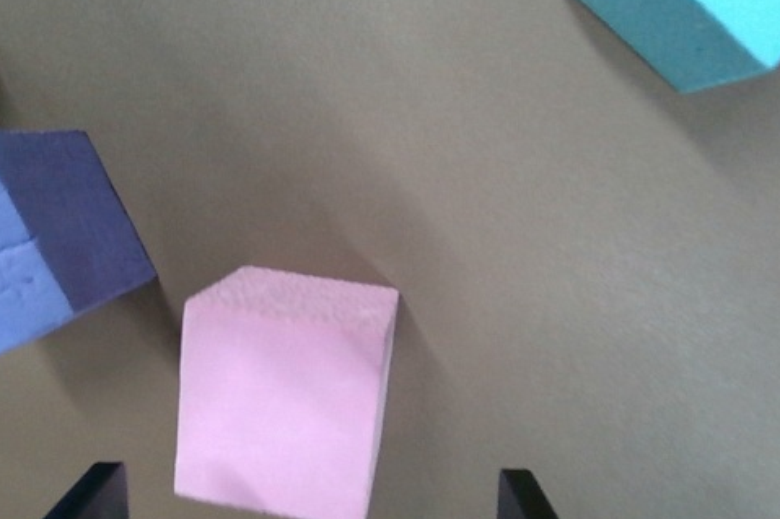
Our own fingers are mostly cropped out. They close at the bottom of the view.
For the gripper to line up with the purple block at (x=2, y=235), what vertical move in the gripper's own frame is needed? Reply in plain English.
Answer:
That's 68 millimeters up, gripper frame.
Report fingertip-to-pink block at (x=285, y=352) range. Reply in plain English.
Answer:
About 41 millimeters from the pink block at (x=285, y=352).
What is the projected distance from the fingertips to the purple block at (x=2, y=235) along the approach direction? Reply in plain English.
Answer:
Roughly 27 millimeters ahead of the tips.
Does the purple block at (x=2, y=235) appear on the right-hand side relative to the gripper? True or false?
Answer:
False
